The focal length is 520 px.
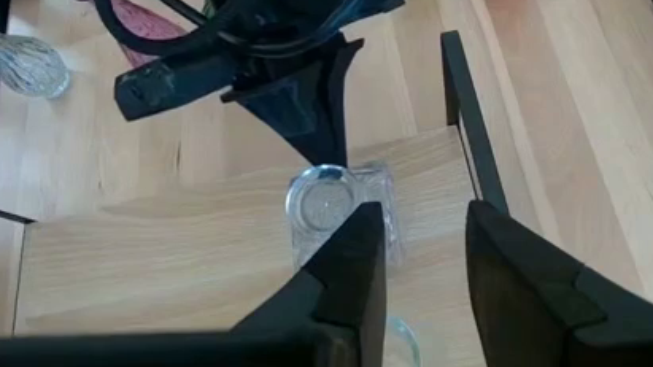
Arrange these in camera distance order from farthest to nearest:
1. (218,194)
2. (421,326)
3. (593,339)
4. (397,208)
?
1. (218,194)
2. (397,208)
3. (421,326)
4. (593,339)

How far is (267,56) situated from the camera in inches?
9.55

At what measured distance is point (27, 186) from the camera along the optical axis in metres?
0.568

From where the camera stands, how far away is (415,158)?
418mm

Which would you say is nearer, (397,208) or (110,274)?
(397,208)

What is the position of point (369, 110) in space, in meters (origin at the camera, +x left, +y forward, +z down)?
(-0.042, 0.490, -0.070)

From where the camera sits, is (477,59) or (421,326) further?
(477,59)

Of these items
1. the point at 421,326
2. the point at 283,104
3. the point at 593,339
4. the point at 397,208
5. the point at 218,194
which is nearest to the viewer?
the point at 593,339

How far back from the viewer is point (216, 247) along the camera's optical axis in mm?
441

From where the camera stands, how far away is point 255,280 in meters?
0.423

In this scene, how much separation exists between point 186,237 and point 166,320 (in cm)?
6.7

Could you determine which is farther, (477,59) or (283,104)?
(477,59)

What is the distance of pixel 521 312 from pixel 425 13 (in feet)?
1.578

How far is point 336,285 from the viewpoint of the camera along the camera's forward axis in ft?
0.234

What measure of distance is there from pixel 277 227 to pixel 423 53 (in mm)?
221

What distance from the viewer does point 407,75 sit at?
49.1cm

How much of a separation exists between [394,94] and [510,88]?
0.108 meters

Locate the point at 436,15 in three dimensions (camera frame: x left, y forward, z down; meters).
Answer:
(-0.111, 0.504, -0.170)

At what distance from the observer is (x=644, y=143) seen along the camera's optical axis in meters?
0.411

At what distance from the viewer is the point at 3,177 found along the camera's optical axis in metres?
0.581

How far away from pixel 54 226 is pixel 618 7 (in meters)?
0.561

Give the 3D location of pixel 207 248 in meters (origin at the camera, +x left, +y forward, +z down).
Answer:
(0.098, 0.443, 0.053)

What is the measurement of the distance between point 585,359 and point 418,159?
1.201 ft
